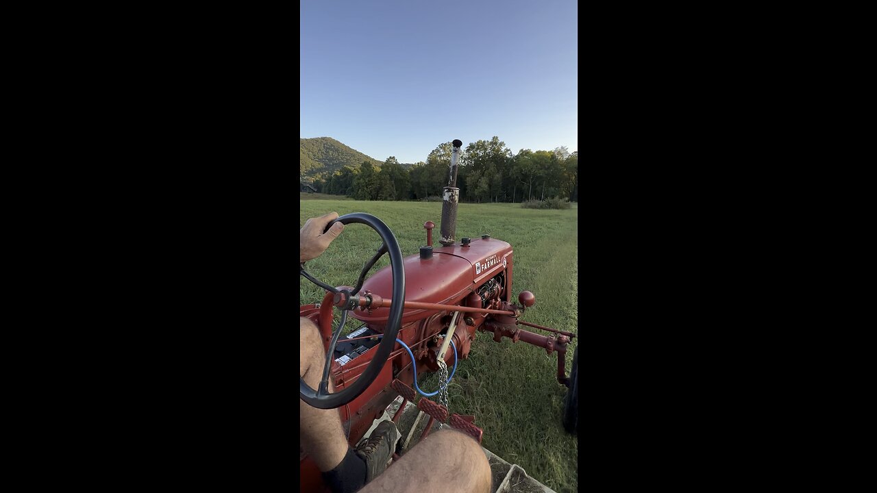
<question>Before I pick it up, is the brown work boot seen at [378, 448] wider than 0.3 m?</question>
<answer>No.</answer>
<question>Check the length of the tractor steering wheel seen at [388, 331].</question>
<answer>Around 0.45 m.</answer>
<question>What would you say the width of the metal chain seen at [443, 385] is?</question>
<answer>Around 0.03 m.</answer>
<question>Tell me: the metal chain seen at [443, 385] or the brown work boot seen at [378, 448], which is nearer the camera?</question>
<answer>The brown work boot.</answer>
